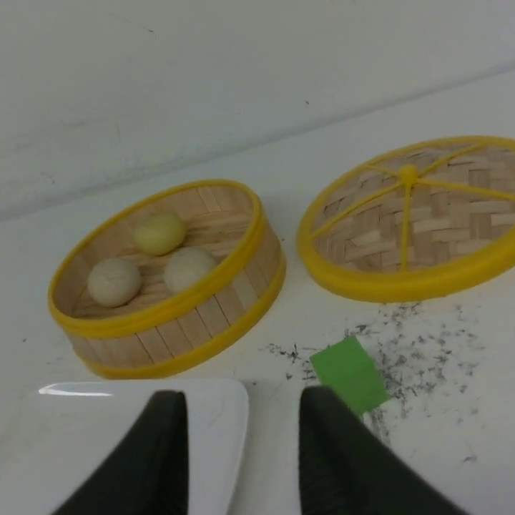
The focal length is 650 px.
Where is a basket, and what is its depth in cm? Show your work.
Position in the image: (172, 337)
Edge pixels: (69, 338), (270, 227)
Size in pixels = sqrt((270 - 69)^2 + (338 - 227)^2) = 230 px
Real size: about 18.6 cm
Depth = focal length * real size / size in pixels = 650 * 18.6 / 230 = 52.6 cm
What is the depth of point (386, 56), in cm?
65.9
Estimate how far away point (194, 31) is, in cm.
67.7
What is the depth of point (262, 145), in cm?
75.4
